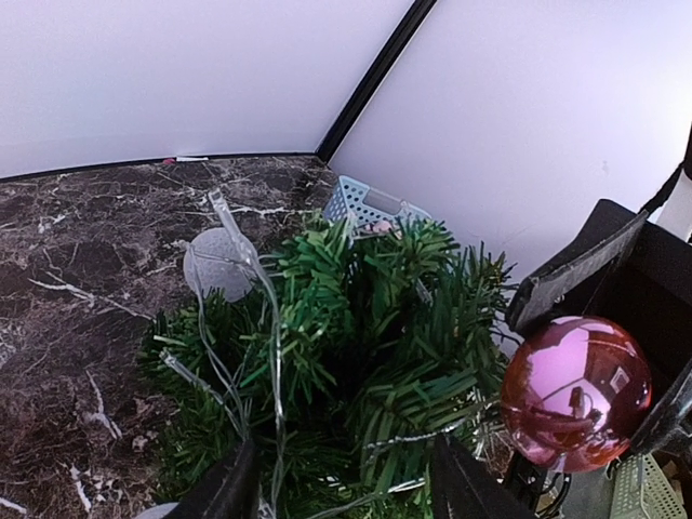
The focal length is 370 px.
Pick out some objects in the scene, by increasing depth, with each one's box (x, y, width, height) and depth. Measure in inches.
- green artificial christmas tree: [141, 216, 368, 303]; 5.7 in
- light blue plastic basket: [323, 176, 108, 51]; 26.5 in

